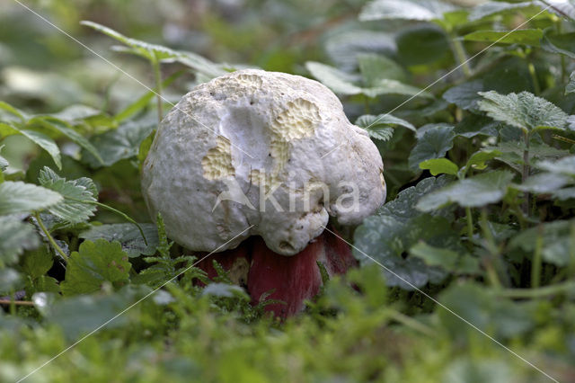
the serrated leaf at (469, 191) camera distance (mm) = 368
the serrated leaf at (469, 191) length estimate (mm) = 47
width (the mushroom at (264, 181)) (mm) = 123
